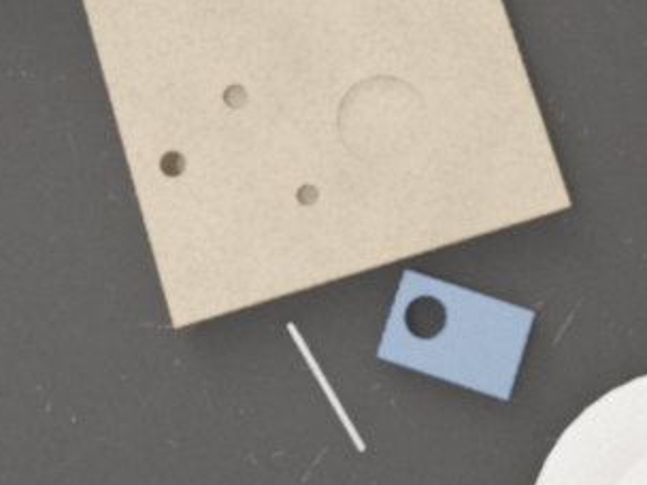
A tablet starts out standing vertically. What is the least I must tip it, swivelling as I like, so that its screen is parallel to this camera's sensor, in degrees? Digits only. 86
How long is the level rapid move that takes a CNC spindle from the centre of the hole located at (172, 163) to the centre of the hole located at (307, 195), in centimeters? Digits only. 7.1
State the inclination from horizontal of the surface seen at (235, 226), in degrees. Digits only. 0
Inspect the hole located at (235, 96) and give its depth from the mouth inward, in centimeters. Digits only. 0.6
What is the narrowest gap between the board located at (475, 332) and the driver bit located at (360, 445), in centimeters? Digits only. 2.9
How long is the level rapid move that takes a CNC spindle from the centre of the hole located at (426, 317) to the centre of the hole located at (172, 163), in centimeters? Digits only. 15.2
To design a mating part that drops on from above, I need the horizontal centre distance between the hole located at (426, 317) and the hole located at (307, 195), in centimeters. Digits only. 8.7
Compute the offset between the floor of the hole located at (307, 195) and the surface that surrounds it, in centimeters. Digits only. 0.7
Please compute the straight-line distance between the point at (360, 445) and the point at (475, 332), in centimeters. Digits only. 8.2
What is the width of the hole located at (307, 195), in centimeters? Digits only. 1.2
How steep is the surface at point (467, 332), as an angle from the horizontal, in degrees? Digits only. 0
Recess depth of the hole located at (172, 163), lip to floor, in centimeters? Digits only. 1.7
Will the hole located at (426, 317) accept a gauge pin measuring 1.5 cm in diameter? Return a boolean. True
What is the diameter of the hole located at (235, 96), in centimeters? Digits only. 1.3
